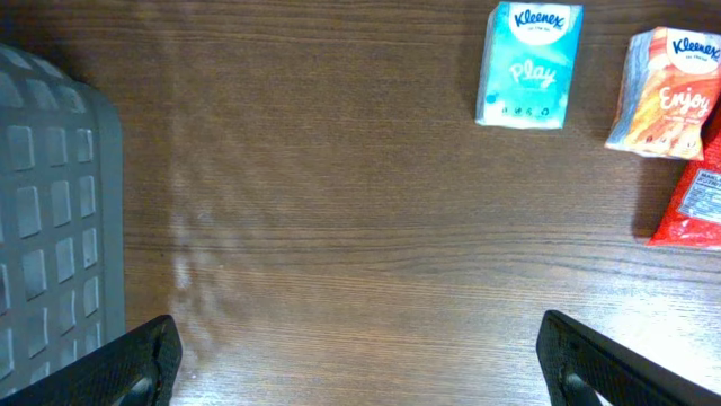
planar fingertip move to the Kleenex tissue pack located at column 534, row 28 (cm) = right: 10.8, up: 7.1
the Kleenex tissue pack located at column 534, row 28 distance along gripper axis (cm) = 18.1
